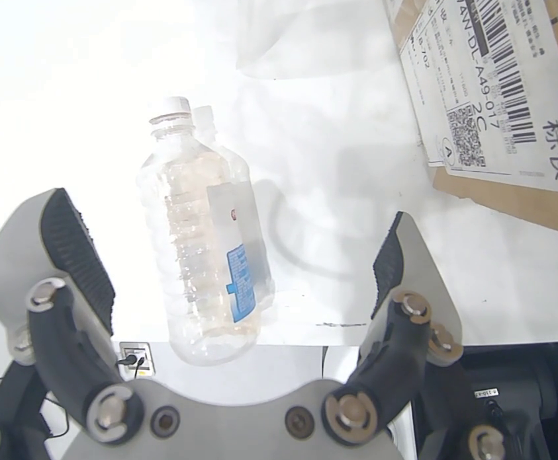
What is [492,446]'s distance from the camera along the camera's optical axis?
7.0 cm

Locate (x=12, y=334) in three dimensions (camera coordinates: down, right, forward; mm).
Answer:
(28, -70, 75)

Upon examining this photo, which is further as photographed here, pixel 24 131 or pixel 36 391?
pixel 24 131

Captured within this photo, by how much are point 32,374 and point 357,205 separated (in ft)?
0.705

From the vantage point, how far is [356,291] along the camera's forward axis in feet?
0.834

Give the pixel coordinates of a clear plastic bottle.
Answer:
(208,230)

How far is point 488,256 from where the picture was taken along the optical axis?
0.239 m

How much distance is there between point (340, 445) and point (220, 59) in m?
0.253

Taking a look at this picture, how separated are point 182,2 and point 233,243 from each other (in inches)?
7.93

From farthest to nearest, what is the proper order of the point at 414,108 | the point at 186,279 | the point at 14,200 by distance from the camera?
the point at 14,200 > the point at 414,108 > the point at 186,279

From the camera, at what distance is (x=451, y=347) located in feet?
0.293

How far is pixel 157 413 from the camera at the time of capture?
60 millimetres

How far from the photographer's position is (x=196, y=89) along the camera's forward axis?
24.2 cm

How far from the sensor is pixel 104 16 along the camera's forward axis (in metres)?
0.238

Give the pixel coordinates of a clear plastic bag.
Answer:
(254,12)

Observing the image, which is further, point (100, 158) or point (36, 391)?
point (100, 158)

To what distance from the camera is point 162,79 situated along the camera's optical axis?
0.243 metres

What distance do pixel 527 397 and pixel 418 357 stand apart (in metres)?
0.691

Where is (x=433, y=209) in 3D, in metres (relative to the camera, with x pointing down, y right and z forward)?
(-0.015, 0.109, 0.237)
